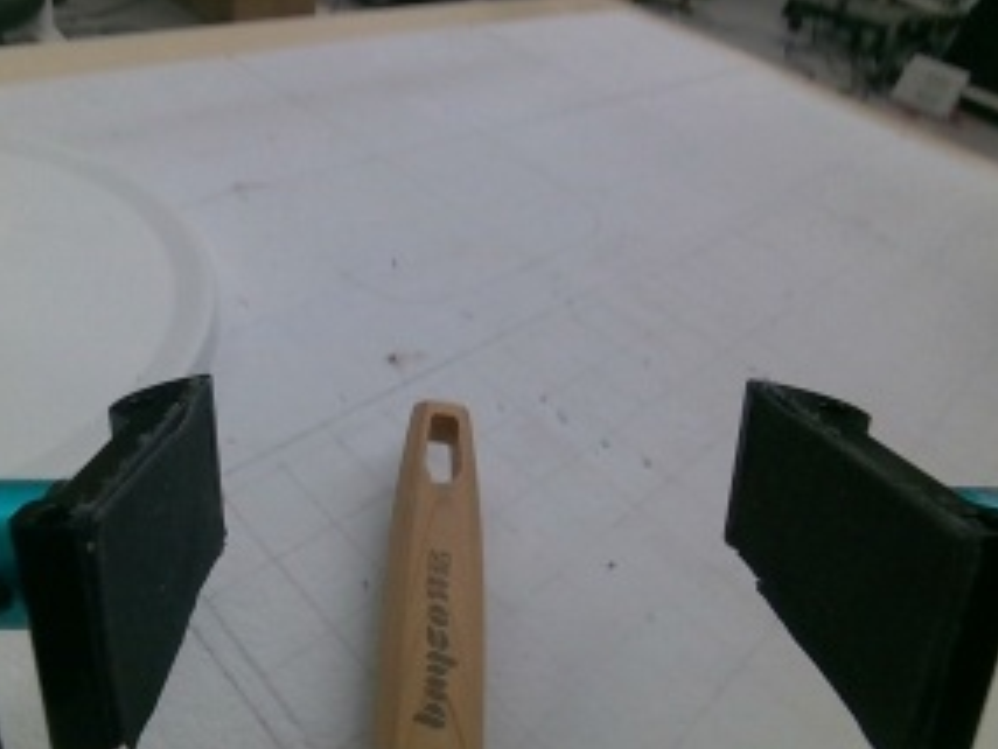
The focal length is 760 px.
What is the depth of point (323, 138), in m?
0.372
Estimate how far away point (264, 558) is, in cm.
19.4
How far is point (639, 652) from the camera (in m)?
0.192
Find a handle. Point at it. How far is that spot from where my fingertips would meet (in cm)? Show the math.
Where the fingertips would meet: pixel (467, 438), depth: about 11.4 cm
Handle: pixel (432, 614), depth: about 16.4 cm
Ahead = object depth - fingertip depth = 16.4 - 11.4 = 5.0 cm
Right of the fingertips: about -0.3 cm
Down from the fingertips: about 4.1 cm
Straight-line distance = sqrt(ahead^2 + right^2 + down^2) = sqrt(5.0^2 + (-0.3)^2 + 4.1^2) = 6.5 cm
